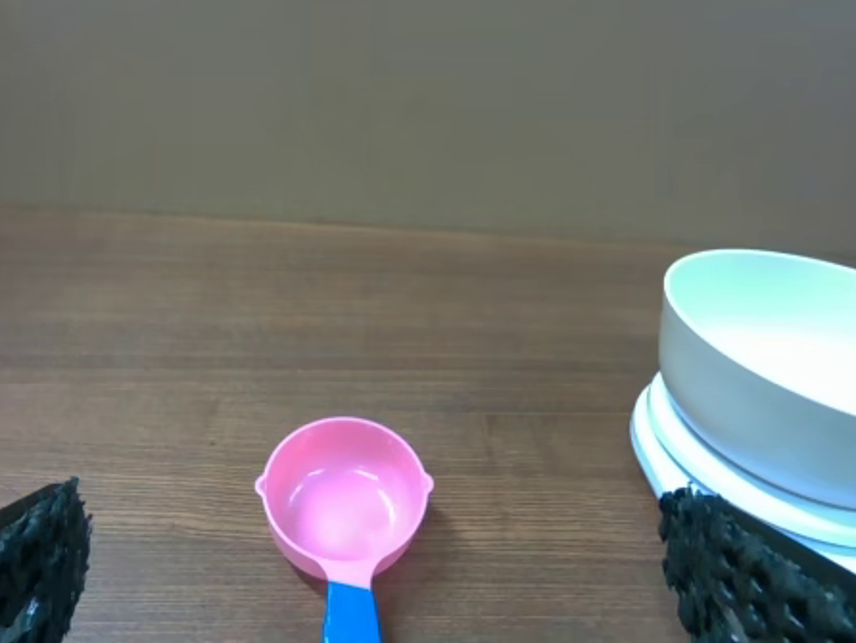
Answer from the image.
1. Would the white bowl at column 835, row 375 get closer to the centre if the camera's view shifted left?
no
2. To push the white bowl at column 835, row 375 off the farther of the photo's left and right edges, which side of it do I poke, left or right?
right
